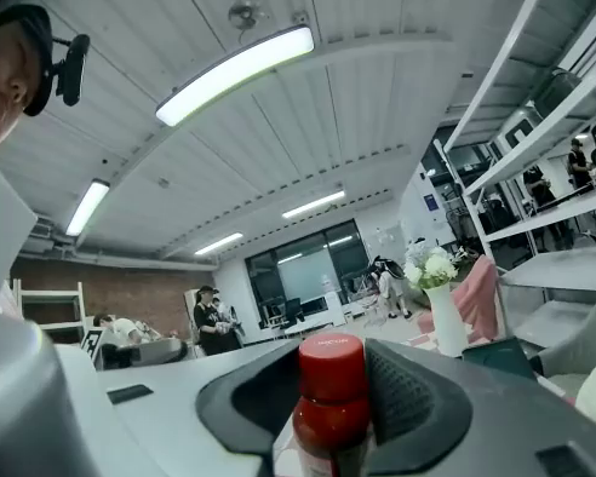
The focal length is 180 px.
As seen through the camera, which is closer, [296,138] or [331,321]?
[296,138]

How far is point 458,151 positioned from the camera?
4.460 m

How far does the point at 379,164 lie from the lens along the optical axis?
290.4cm

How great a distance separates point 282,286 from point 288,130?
14.087 ft

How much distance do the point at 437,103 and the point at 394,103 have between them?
606mm

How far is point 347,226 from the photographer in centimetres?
505.5

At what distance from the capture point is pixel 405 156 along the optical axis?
279.9 centimetres

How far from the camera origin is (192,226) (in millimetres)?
3771

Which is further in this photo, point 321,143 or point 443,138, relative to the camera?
point 443,138

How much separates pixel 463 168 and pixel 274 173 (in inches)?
230.27

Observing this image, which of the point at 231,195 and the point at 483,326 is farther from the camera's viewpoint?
the point at 231,195

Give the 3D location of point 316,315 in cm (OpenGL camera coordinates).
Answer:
(46.7, -209.9, -472.0)

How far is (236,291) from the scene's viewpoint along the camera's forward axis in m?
5.567

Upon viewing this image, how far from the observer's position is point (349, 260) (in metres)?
4.898

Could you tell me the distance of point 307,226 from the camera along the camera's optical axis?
536.1 cm

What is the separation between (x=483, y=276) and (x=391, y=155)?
8.937 ft

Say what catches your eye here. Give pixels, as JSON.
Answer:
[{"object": "small bottle", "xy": [333, 427]}]

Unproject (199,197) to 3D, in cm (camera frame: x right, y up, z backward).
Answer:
(-165.2, 67.6, -295.5)
